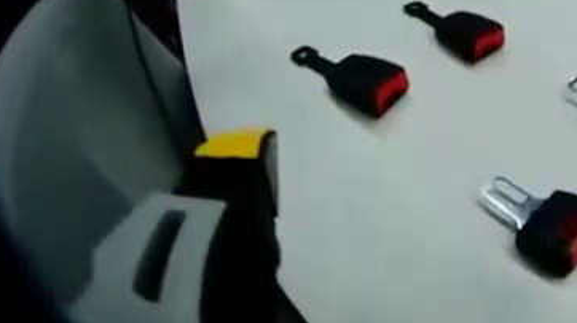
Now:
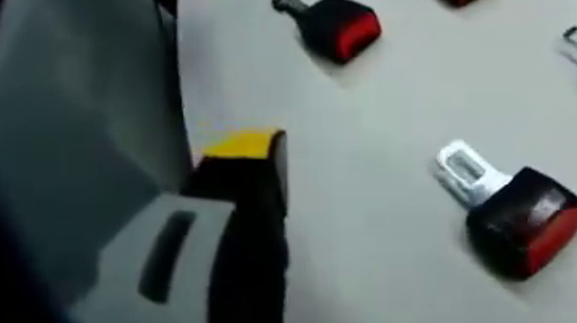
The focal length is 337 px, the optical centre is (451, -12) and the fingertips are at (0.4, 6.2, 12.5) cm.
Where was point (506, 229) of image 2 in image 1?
[548, 238]
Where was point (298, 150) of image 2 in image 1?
[349, 193]
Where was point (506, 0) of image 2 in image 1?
[512, 56]
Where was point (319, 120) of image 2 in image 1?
[363, 165]
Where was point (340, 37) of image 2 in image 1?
[376, 94]
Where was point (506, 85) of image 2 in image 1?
[524, 128]
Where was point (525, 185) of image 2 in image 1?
[558, 203]
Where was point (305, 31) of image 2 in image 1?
[333, 85]
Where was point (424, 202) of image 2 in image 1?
[471, 228]
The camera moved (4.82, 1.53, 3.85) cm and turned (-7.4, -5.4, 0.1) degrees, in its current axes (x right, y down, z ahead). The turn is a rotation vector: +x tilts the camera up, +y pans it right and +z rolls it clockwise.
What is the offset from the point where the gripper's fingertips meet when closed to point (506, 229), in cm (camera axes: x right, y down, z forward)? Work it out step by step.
Same point in image 1: (548, 238)
Lens distortion: too large to triangulate
Depth by eye ≈ 12.3 cm
Right of the camera ≈ 2.5 cm
Down from the camera ≈ 11.0 cm
From the fingertips = (right, down, depth) − fingertips = (2.5, 11.0, 12.3) − (0.4, 6.2, 12.5) = (2.1, 4.8, -0.2) cm
Between the fingers? no
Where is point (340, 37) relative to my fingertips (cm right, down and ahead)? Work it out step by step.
Same point in image 1: (376, 94)
Lens distortion: small
Corrected for the turn = (376, 94) rotated by (7.4, 5.4, -0.1) degrees = (411, 47)
Disparity in x = 411 − 340 = 71 px
Pixels from centre = 411 − 451 = -40 px
Depth = (focal length × move right − pixels from centre × move ahead) ÷ disparity = (337 × 4.82 − (-40) × 3.85) ÷ 71 = (1624.34 − (-154)) ÷ 71 = 1778.34 ÷ 71 = 25.0 cm
Right of the camera ≈ -8.6 cm
Down from the camera ≈ 3.8 cm
From the fingertips = (right, down, depth) − fingertips = (-8.6, 3.8, 25.0) − (0.4, 6.2, 12.5) = (-9.0, -2.4, 12.5) cm
Between the fingers? no
